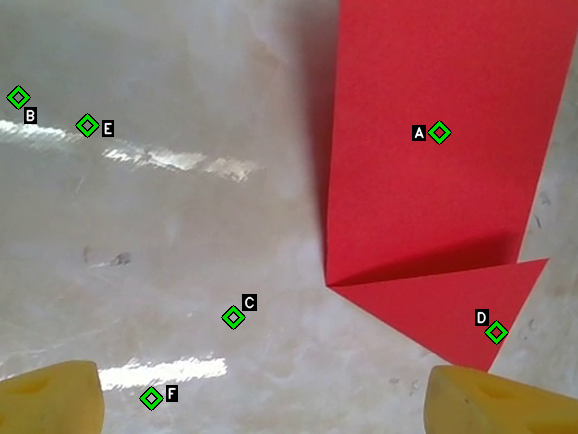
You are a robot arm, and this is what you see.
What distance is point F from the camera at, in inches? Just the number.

6.0

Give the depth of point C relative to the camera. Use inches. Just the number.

6.5

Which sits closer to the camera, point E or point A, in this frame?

point E

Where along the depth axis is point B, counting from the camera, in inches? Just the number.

4.5

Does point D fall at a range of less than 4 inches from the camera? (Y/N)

N.

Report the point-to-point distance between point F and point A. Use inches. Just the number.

4.8

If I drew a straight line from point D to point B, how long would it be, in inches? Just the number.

8.1

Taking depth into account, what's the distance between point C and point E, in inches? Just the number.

3.0

